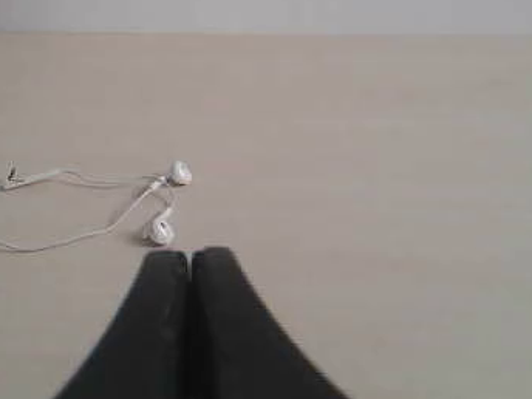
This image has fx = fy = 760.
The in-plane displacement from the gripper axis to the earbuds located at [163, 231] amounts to 0.3 in left and 6.4 in down.
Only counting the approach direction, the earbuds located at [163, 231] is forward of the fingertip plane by 11.7 in.
